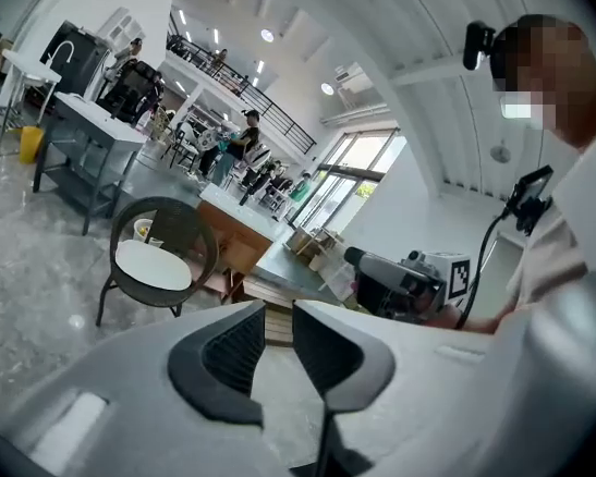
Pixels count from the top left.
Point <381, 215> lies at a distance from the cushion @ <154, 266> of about 331 centimetres.
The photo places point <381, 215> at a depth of 295 centimetres.
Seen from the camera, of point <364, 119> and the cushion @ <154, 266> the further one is point <364, 119>.
